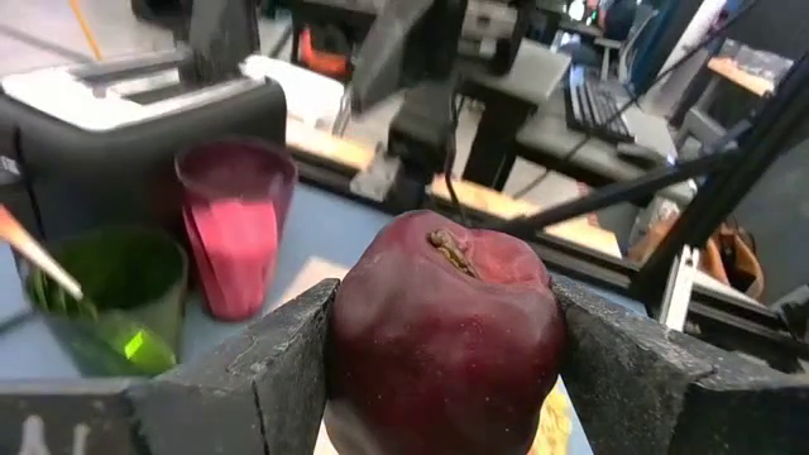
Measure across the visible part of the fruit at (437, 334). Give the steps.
Actual size: about 4.9 cm
Opposite edges: (330, 330), (562, 340)
Size in the image = sqrt((562 - 330)^2 + (340 - 330)^2) = 232 px
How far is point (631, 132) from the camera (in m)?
0.881
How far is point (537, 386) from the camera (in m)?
0.080
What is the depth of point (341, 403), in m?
0.089
